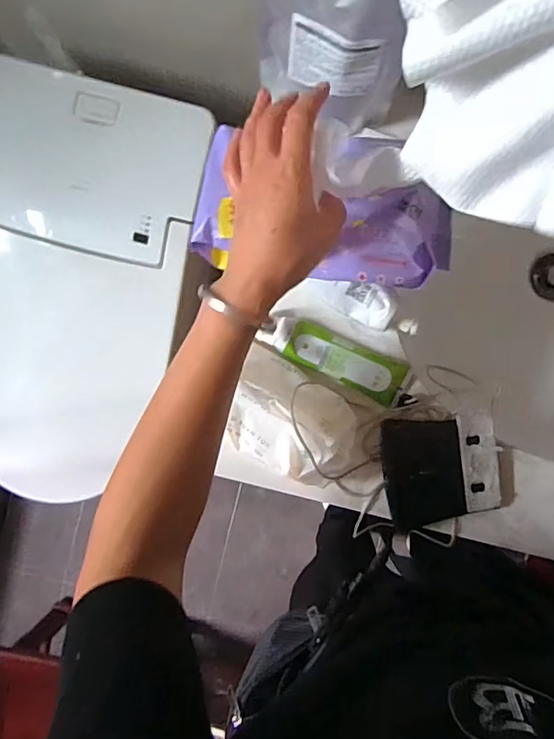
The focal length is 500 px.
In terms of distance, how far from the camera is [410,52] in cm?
26.1

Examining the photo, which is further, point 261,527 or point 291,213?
point 261,527

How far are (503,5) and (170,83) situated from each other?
997 millimetres

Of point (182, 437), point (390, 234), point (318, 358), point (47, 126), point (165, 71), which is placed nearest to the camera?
point (182, 437)

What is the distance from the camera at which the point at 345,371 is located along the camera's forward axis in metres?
0.506

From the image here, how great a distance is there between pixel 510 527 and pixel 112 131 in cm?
82.2

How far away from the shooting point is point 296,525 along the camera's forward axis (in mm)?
1407

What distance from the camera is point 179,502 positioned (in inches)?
13.41

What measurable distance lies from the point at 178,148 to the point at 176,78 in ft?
0.991

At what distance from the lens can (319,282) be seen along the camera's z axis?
1.659ft

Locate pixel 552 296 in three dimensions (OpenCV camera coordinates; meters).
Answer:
(0.389, -0.101, 0.691)

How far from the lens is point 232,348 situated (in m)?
0.346

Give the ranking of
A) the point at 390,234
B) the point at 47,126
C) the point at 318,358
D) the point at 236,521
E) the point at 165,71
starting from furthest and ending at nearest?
the point at 236,521
the point at 165,71
the point at 47,126
the point at 318,358
the point at 390,234

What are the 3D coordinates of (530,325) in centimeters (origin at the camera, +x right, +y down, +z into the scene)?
(37.3, -6.3, 72.0)

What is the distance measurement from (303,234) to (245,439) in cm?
23.4

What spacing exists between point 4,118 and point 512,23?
86.3 centimetres

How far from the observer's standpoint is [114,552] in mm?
318

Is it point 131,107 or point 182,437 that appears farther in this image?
point 131,107

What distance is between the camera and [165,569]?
339mm

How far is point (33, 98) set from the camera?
85.4 centimetres

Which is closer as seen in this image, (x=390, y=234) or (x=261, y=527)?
(x=390, y=234)

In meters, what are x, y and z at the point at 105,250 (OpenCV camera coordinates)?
(-0.280, -0.193, 0.870)

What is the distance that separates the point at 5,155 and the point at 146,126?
0.234m
